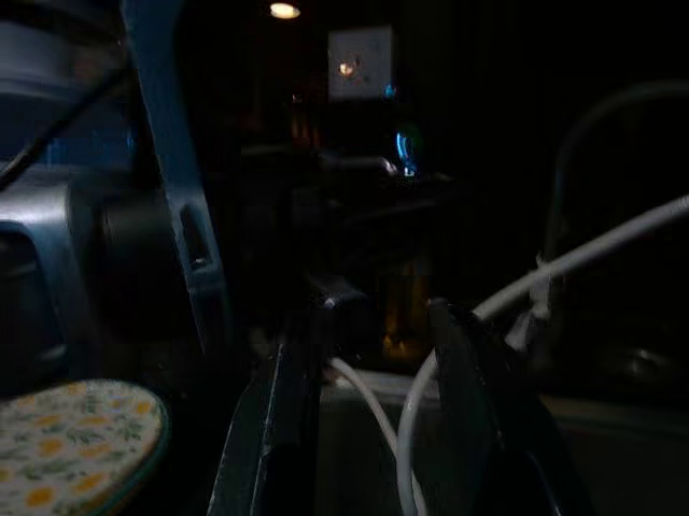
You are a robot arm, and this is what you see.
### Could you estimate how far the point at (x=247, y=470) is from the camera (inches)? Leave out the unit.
2.5

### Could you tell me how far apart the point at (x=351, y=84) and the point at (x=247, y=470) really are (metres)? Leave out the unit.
0.575

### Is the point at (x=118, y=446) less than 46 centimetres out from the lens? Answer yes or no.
Yes.

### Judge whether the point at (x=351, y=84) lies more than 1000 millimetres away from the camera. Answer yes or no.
No.

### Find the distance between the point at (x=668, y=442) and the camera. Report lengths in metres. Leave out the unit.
0.424

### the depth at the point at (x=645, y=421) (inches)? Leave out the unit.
17.2

